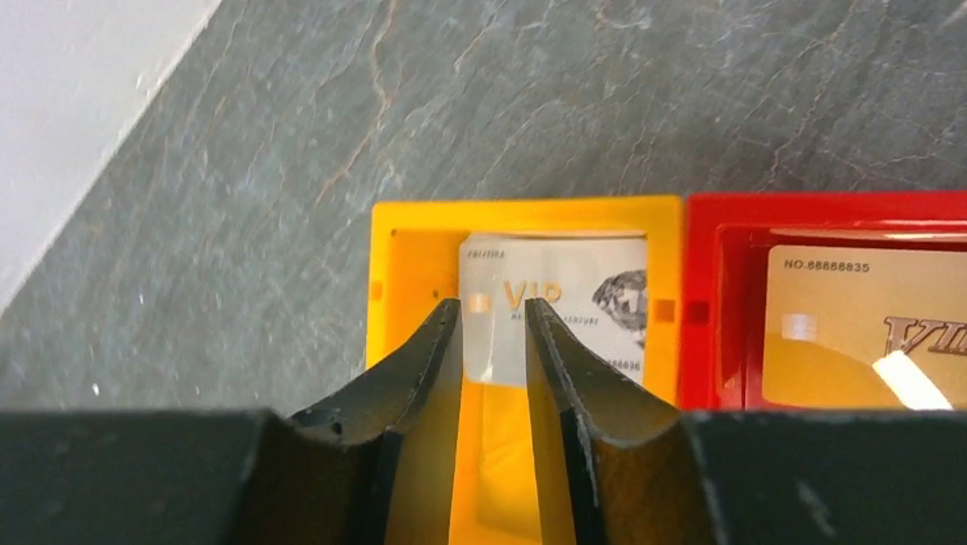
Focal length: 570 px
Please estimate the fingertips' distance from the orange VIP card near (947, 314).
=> About 13.9 centimetres
